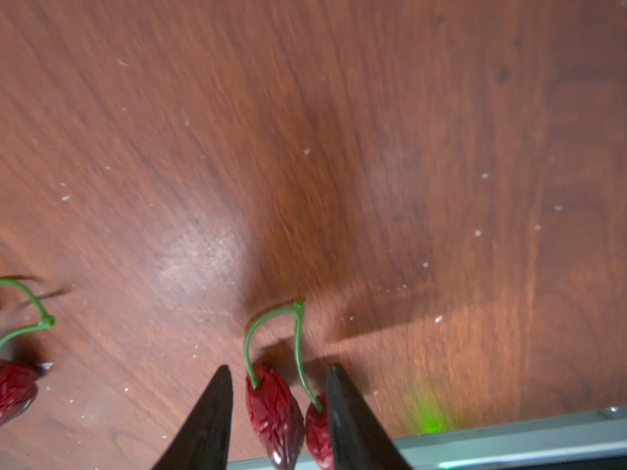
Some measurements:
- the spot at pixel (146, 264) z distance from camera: 8.7 cm
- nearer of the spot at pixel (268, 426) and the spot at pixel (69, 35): the spot at pixel (69, 35)
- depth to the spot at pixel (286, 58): 6.1 cm
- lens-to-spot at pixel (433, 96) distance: 6.8 cm
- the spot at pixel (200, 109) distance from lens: 6.5 cm
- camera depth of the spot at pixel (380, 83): 6.5 cm
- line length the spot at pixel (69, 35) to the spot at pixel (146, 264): 6.3 cm
